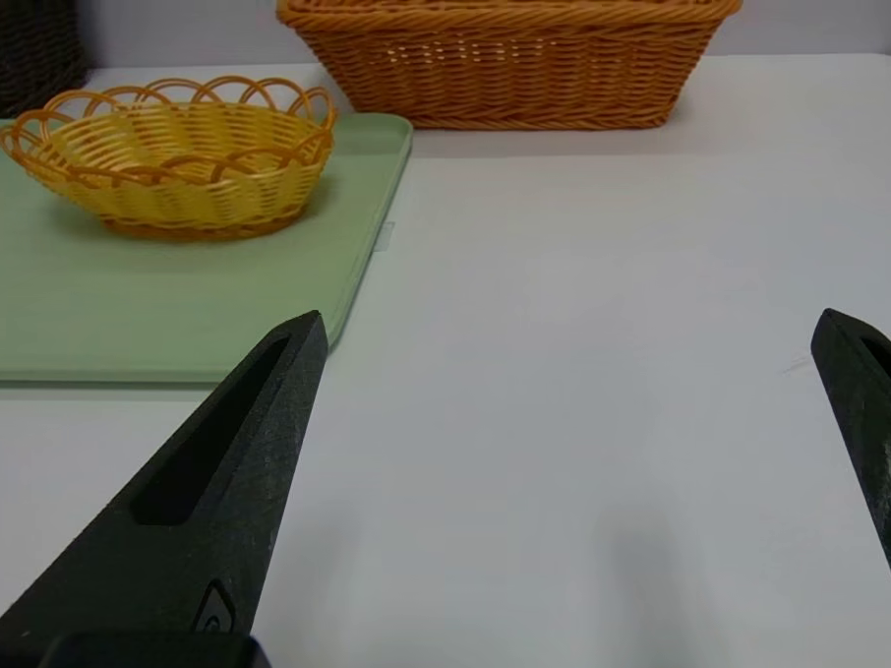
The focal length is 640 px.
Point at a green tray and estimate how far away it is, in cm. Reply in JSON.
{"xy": [24, 298], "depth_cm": 31.7}
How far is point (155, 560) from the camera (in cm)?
6.7
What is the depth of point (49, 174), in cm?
32.4
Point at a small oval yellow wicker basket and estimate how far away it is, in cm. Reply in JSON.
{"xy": [220, 170], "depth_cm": 30.3}
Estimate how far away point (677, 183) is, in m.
0.39
